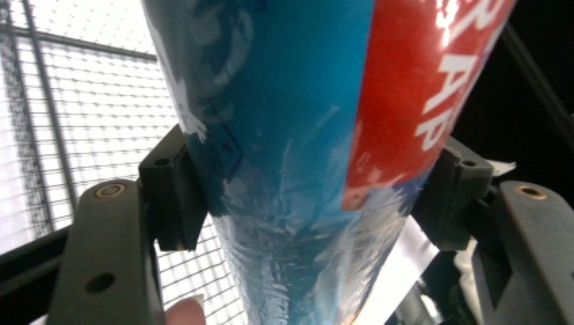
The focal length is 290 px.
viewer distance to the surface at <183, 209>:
0.08 metres
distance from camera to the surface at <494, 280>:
0.07 metres
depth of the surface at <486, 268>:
0.07 metres
